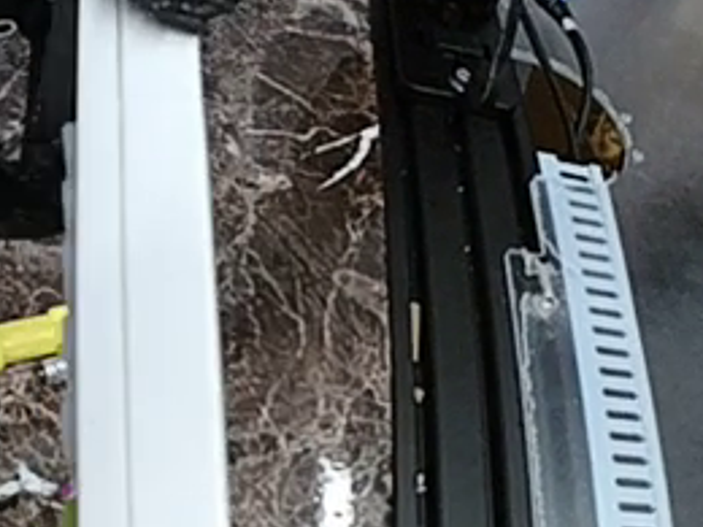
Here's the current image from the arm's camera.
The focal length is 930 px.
How far does the camera sit from the surface at <688, 360>?
=> Approx. 43.1cm.
From where this photo was taken, how far away is the surface at <44, 436>?
=> Approx. 32.0cm.
How far is the surface at <17, 404> from where the picture was taken?
=> Approx. 32.3cm.
From where this photo was taken, how far away is the surface at <360, 285>?
=> Approx. 40.5cm.
From where the camera sits, does the surface at <220, 198> lie nearer than the surface at <163, 501>? Return a boolean.
=> False
what depth is the surface at <488, 395> at
=> Approx. 39.3cm.
Calculate the distance from the surface at <17, 404> to the surface at <220, 198>.
=> Approx. 13.6cm.
